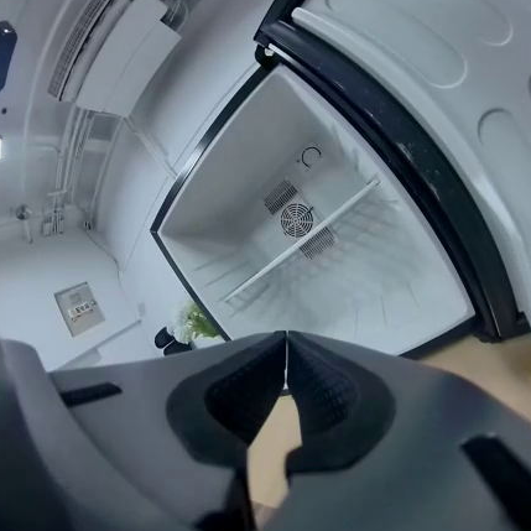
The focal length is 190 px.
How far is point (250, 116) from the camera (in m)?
0.237
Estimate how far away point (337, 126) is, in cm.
19.6
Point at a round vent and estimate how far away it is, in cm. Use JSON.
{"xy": [296, 218], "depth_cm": 43.5}
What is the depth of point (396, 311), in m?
0.298
